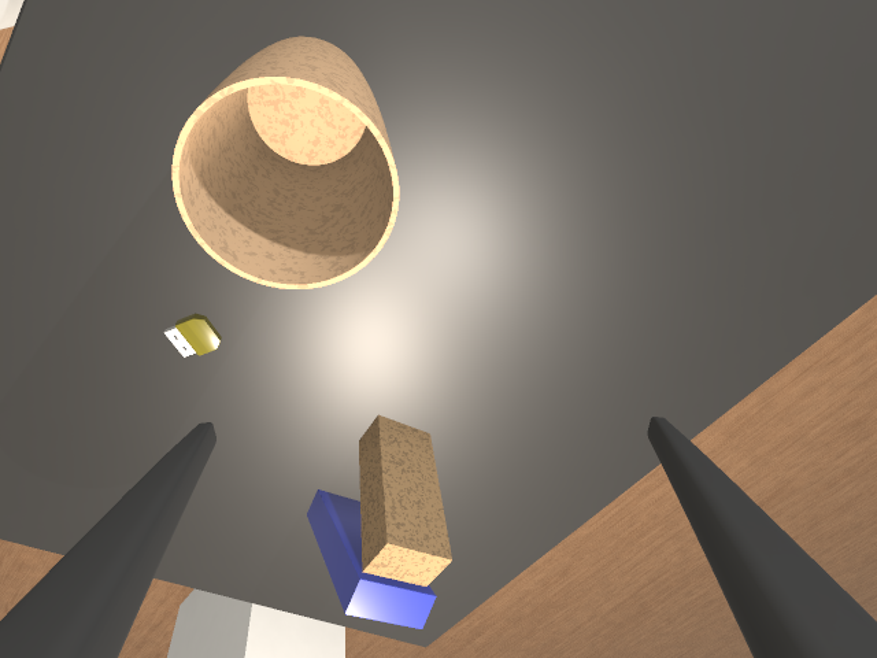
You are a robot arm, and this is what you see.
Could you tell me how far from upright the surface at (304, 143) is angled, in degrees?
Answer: 90
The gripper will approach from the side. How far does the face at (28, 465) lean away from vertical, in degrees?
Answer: 90
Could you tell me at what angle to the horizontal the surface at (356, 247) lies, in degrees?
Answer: 90
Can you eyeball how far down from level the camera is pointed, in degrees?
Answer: 55
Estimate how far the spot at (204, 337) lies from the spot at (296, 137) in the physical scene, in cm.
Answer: 17
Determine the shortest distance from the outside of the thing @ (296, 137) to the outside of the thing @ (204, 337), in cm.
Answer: 14
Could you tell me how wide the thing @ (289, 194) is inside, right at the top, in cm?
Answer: 8
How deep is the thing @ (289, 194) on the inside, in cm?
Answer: 15
